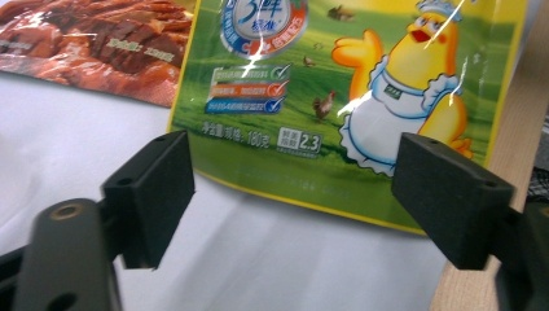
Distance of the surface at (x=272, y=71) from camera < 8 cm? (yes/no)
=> no
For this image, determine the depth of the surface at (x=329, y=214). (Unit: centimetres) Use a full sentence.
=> Relative to the camera, the surface at (x=329, y=214) sits at a depth of 13.5 cm.
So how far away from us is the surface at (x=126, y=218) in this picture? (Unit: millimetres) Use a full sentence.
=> The surface at (x=126, y=218) appears at a camera distance of 72 mm.
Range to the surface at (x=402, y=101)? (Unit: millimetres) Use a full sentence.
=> The surface at (x=402, y=101) lies at roughly 139 mm from the camera.
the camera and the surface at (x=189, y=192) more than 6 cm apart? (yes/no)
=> yes
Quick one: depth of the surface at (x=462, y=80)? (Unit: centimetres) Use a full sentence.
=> The surface at (x=462, y=80) lies at roughly 14.0 cm from the camera.
